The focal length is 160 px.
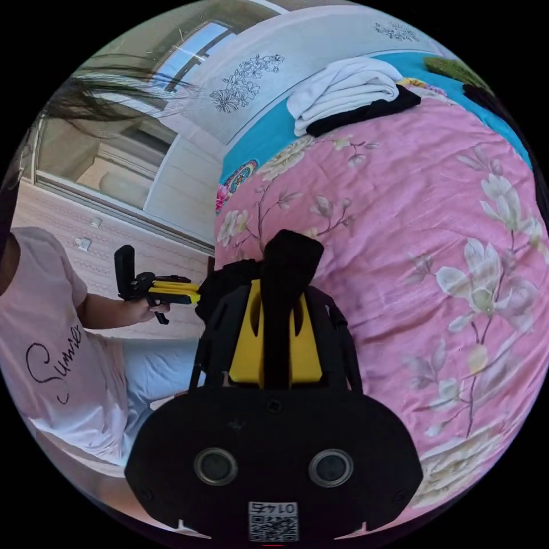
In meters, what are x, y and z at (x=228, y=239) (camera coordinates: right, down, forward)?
(-0.115, -0.088, 0.386)

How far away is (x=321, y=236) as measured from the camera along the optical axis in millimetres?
210

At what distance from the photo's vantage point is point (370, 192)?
0.175m

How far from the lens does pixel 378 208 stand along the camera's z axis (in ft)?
0.539

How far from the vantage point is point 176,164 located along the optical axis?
76.0cm

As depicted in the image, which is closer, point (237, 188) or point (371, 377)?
point (371, 377)

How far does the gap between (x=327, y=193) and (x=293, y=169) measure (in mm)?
131

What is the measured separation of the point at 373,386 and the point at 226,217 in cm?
48.4

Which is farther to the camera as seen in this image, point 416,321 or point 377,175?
point 377,175

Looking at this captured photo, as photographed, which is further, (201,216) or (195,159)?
(201,216)

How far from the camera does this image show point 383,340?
13.4 cm

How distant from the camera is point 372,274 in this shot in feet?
0.516

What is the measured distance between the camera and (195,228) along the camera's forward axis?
4.232ft

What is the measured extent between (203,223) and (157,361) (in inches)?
47.16

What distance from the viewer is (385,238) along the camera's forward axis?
0.505 feet

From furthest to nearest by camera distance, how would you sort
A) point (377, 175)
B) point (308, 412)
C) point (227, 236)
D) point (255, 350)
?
point (227, 236), point (377, 175), point (255, 350), point (308, 412)

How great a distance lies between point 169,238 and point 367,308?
154.6 centimetres

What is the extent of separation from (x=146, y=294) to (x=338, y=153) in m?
0.429

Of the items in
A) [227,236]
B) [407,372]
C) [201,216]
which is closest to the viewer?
[407,372]

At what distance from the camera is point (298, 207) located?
0.834ft

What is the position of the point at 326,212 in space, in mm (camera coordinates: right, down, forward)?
(75, -89, 214)

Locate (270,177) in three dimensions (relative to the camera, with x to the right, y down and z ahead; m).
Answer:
(-0.011, -0.227, 0.340)

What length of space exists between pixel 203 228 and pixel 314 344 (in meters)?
1.462
